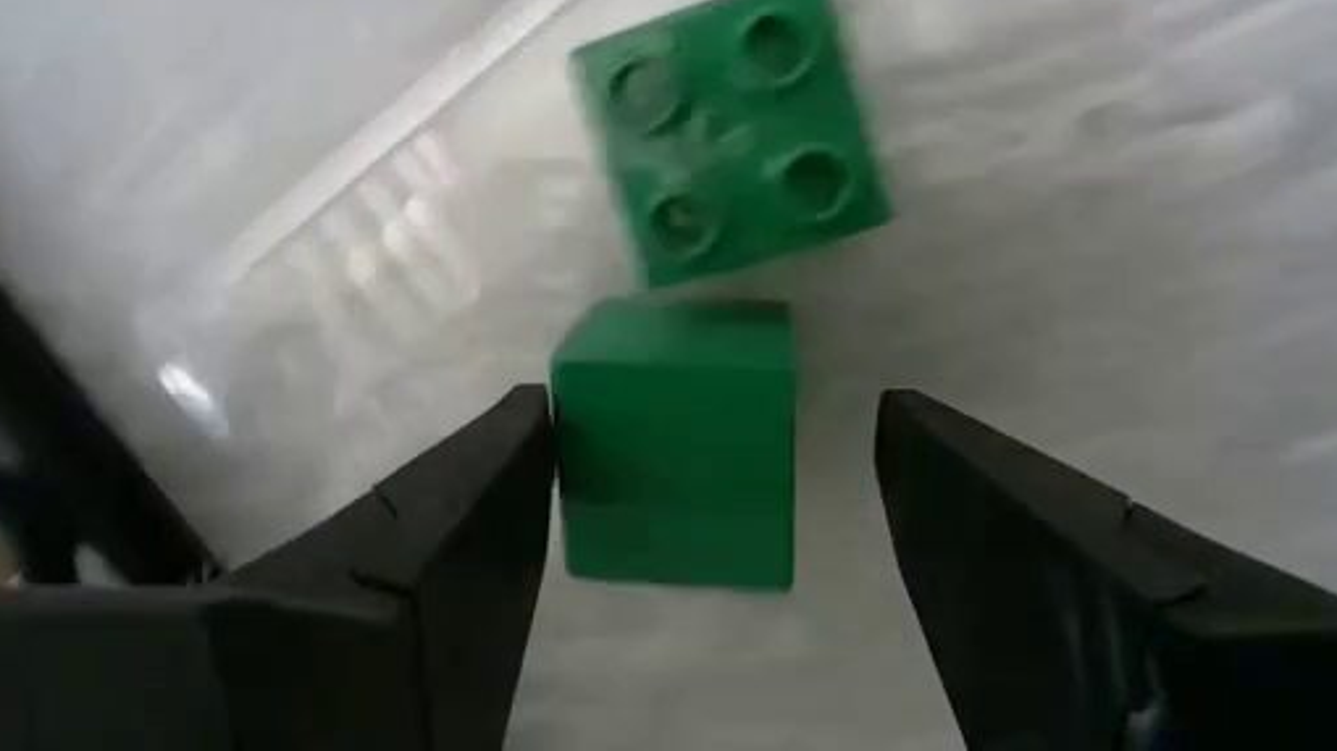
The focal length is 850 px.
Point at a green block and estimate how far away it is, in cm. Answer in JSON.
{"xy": [673, 371], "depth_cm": 10.3}
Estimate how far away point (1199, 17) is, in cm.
11.0
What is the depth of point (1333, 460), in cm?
12.0
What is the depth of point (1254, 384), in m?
0.120
